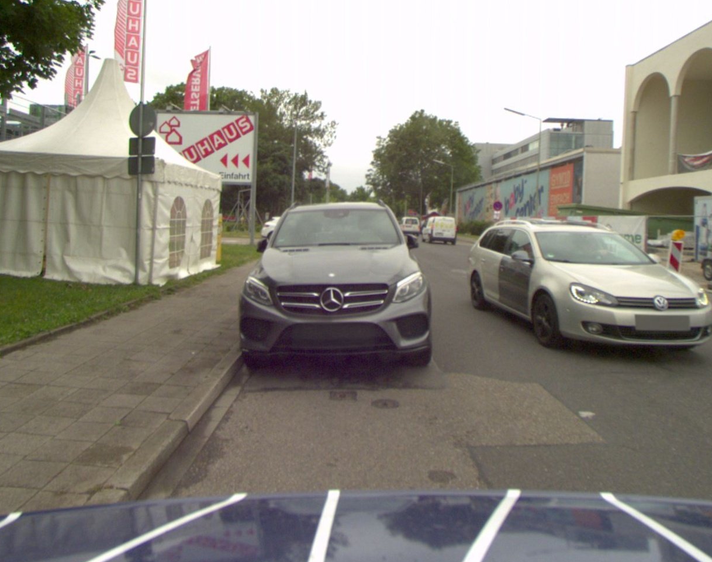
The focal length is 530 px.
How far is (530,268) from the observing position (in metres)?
7.15

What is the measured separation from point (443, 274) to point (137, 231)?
877 centimetres

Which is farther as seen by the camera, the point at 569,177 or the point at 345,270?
the point at 569,177

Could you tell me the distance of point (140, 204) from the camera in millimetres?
9278

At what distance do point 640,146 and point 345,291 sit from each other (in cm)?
3447

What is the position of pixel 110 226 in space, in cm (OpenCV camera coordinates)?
(-450, -100, 944)

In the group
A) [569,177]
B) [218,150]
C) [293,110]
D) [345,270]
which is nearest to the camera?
[345,270]

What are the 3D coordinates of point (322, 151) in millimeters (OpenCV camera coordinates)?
(-4794, -17909, 71126)

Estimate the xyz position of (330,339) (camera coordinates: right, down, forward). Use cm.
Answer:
(-25, 49, 480)

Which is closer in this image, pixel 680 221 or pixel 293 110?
pixel 680 221

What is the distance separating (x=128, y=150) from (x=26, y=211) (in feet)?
7.08

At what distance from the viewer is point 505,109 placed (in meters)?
33.4

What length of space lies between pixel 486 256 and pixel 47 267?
8.95 m

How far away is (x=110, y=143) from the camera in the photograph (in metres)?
10.1

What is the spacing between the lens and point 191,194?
11.1 m

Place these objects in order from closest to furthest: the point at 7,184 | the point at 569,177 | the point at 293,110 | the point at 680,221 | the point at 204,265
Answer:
the point at 7,184 → the point at 204,265 → the point at 680,221 → the point at 569,177 → the point at 293,110

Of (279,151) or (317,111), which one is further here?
(317,111)

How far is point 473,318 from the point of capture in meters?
8.83

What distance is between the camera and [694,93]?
32.8m

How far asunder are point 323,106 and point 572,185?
37.7 meters

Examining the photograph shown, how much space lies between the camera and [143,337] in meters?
6.72

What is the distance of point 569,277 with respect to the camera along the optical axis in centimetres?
674

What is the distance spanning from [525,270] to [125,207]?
22.7 feet
